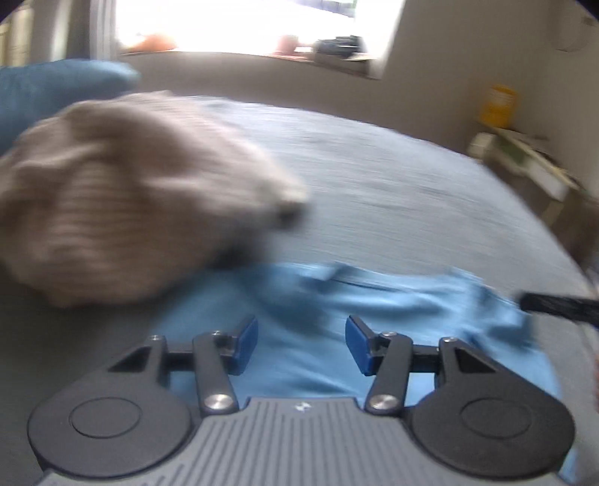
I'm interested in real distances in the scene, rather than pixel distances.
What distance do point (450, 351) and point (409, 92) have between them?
1615mm

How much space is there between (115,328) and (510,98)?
6.056ft

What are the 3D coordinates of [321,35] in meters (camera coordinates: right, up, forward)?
(0.131, 1.499, 1.466)

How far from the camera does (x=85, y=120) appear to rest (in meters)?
0.21

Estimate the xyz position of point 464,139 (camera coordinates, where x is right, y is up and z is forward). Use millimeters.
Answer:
(1007, 719, 1409)

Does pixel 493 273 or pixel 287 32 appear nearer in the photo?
pixel 493 273

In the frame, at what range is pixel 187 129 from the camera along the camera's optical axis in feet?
0.90

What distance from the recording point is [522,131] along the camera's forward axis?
126.1 cm

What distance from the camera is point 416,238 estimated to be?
358 millimetres

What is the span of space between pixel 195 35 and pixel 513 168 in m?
2.06

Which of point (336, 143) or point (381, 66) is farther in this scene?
point (381, 66)

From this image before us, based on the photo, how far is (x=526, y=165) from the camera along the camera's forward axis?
41.28 inches

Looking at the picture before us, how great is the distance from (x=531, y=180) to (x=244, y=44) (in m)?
1.88

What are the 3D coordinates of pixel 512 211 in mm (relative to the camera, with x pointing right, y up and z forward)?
(563, 116, 582)

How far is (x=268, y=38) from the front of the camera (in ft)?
4.70

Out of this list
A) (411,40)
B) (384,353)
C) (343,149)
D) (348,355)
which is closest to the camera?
(384,353)

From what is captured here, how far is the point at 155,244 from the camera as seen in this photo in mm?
211

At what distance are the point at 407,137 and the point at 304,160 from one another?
0.53 m

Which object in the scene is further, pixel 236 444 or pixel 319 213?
pixel 319 213

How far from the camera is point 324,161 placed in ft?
1.57

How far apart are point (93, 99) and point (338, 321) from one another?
2.448ft

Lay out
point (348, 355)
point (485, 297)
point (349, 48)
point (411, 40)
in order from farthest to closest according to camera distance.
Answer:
1. point (349, 48)
2. point (411, 40)
3. point (485, 297)
4. point (348, 355)

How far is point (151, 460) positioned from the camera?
0.122 feet
